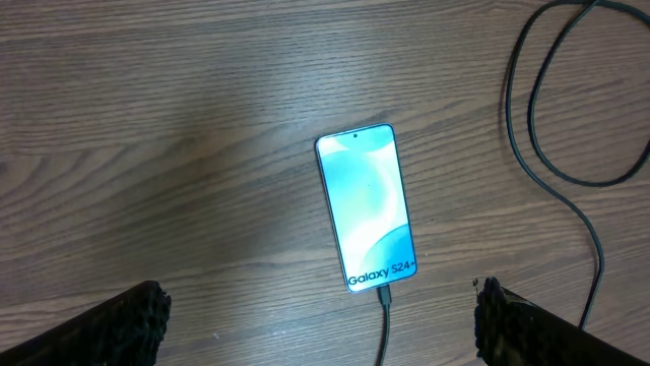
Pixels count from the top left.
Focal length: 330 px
**distance camera the surface at (183, 207)
Use a full sentence.**
Relative to the camera, the surface at (183, 207) sits at a depth of 29.5 cm.

**which one is more distant the surface at (336, 109) or the surface at (613, 307)
Use a full sentence.**
Between the surface at (613, 307) and the surface at (336, 109), the one that lies farther from the camera is the surface at (613, 307).

**How far is the surface at (56, 275) to the surface at (183, 207)? Use a full sentence.**
In the real scene, the surface at (56, 275) and the surface at (183, 207) are separated by 12.3 cm, point to point.

**Does the gap between the lens and the surface at (56, 275) exceed 70 cm? Return a boolean.**
false

**What depth would a depth sensor at the camera report for the surface at (126, 79)? Use a full sentence.**
Along the camera's viewing axis, the surface at (126, 79) is 27.0 cm out.

